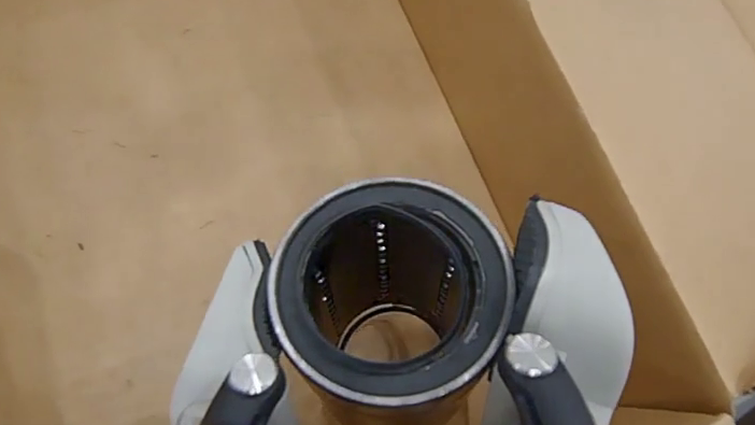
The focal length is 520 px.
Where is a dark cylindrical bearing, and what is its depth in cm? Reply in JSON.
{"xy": [455, 250], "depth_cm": 11.1}
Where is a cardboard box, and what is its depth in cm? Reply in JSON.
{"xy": [82, 9], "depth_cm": 20.9}
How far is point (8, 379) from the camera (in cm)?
16.8
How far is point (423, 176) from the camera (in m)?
0.208
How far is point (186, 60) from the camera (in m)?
0.208
